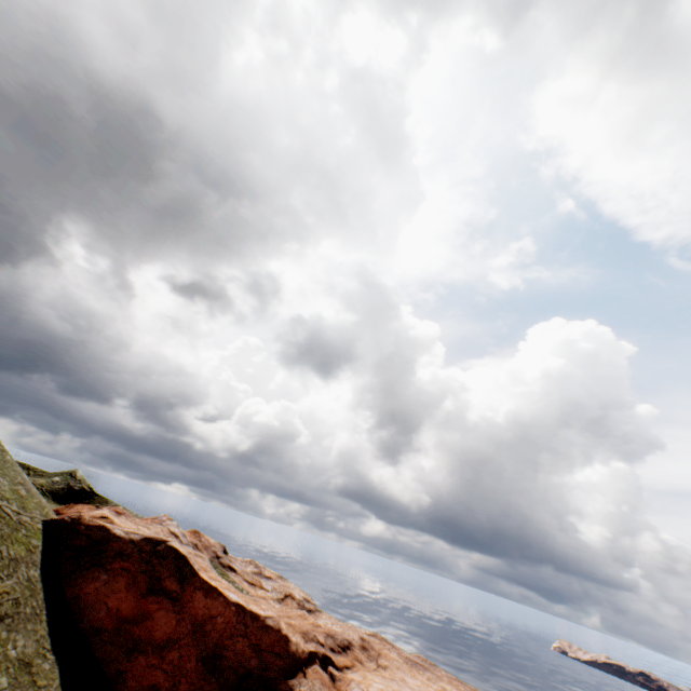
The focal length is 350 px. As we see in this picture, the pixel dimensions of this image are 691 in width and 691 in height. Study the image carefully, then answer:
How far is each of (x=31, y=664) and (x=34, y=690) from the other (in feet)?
4.59

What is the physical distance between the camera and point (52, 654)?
2103 cm

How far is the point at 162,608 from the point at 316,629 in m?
18.4

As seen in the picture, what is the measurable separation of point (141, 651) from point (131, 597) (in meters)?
3.54

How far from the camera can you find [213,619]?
88.9 feet

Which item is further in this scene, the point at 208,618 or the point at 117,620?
the point at 208,618

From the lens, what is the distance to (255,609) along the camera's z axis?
99.0 feet

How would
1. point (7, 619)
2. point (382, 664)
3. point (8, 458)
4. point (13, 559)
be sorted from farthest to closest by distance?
point (382, 664), point (8, 458), point (13, 559), point (7, 619)

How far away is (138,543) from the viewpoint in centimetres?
2856

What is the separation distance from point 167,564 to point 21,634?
9171 mm

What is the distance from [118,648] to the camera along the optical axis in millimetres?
24219

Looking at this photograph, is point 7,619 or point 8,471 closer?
point 7,619

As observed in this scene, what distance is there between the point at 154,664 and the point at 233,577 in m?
20.6

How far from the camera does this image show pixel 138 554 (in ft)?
91.7

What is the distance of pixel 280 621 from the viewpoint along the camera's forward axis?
31.4m

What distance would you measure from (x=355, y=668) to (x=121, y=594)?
24504mm

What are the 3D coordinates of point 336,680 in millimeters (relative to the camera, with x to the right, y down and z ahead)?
(-856, 31262, 32219)

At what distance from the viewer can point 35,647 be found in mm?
20453

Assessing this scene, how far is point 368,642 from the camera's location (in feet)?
135

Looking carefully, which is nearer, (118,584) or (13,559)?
(13,559)

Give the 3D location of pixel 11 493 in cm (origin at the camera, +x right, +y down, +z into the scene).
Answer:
(-2519, 1119, 2605)

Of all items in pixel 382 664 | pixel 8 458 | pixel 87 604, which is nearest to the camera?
pixel 87 604

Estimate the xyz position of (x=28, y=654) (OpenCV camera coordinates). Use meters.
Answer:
(-18.21, 17.78, 19.86)
